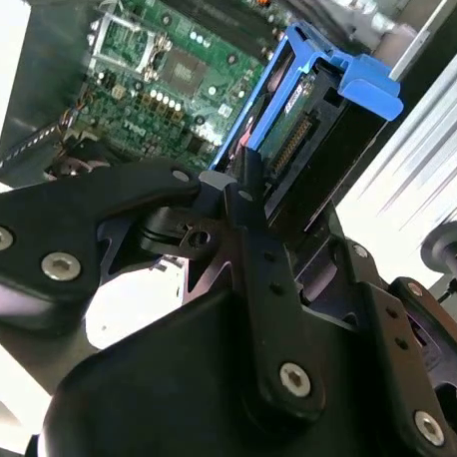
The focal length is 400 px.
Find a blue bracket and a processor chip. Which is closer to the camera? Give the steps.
Blue bracket: at (366, 87), depth ≈ 11.8 cm
Processor chip: at (183, 72), depth ≈ 41.6 cm
Comparison: 11.8 < 41.6
Closer to the camera: blue bracket
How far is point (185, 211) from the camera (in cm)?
11.2
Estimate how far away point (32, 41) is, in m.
0.289
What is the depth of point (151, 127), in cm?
44.8
